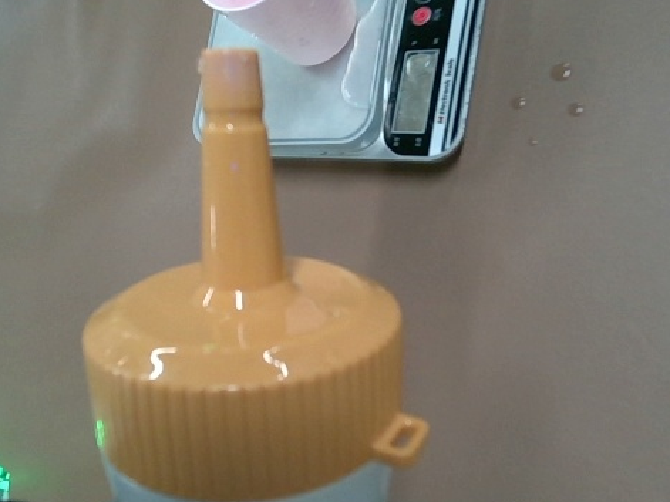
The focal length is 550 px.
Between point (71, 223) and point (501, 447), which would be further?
point (71, 223)

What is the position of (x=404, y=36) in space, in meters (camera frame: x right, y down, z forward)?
(0.045, -0.140, 0.367)

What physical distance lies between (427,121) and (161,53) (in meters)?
0.28

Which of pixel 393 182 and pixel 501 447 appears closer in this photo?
pixel 501 447

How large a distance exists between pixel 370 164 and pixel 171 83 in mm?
218

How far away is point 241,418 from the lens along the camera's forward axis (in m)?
0.07

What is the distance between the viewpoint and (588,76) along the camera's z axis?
0.33m

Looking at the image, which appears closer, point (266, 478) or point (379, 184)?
point (266, 478)

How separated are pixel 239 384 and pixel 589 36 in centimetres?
34.2

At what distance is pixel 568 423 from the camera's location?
0.30 m

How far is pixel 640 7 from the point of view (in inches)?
12.86

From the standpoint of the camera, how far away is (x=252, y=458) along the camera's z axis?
0.08 meters

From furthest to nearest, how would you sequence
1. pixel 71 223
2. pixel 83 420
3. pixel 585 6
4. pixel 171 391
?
1. pixel 71 223
2. pixel 83 420
3. pixel 585 6
4. pixel 171 391

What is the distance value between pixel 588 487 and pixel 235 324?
0.28 meters

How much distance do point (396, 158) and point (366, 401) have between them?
0.917 ft

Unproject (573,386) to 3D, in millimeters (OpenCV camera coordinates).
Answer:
(131, 74, 302)

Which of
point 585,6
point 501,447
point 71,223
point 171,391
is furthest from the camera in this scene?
point 71,223

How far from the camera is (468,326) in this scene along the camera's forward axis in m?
0.33

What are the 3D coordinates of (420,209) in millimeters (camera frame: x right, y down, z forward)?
(55, -27, 362)

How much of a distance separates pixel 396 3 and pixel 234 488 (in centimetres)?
36.1

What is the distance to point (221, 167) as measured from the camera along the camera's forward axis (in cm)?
8.8

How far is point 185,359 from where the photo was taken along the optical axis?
3.07 inches

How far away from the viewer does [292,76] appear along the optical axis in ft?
1.26
